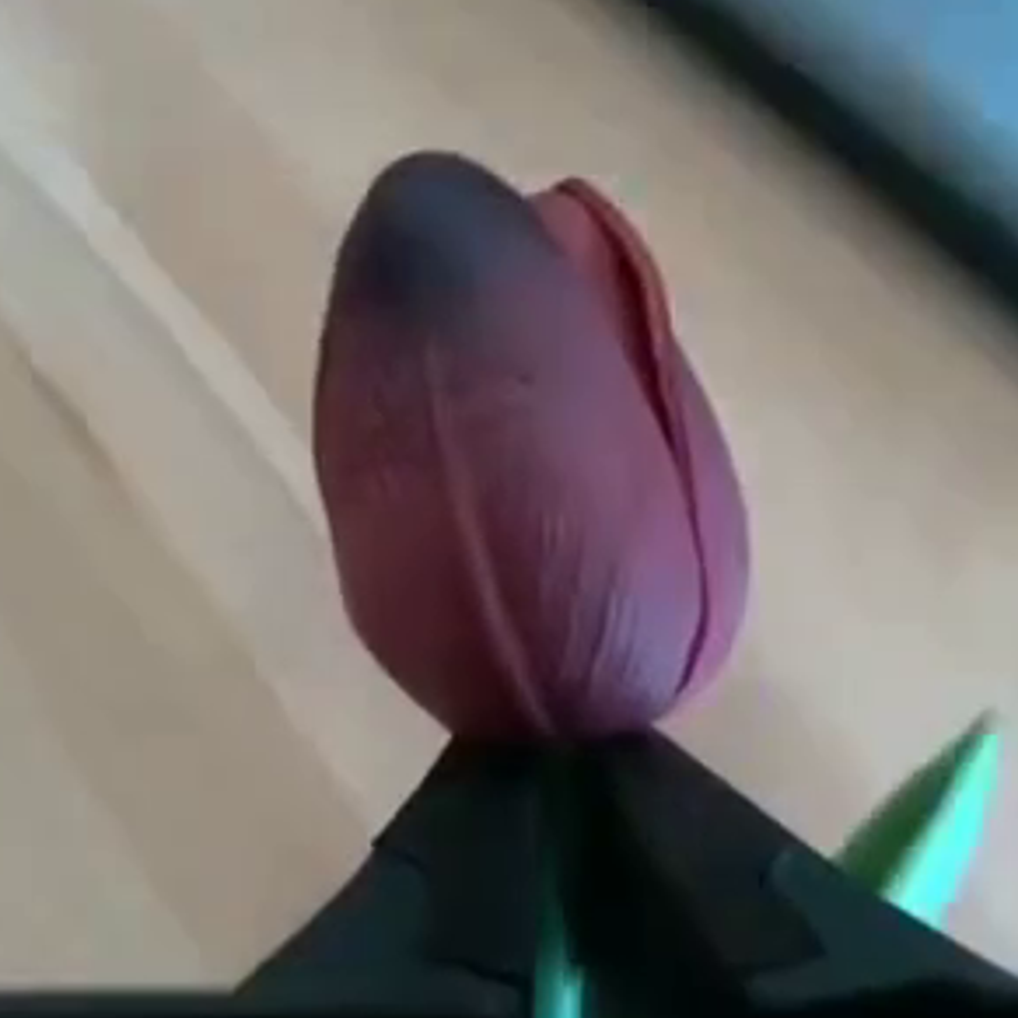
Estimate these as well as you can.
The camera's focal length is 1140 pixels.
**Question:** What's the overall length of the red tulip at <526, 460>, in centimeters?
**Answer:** 5.2 cm

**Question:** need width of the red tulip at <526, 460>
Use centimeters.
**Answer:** 3.5 cm

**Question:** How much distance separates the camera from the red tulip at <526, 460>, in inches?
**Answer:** 3.5 in

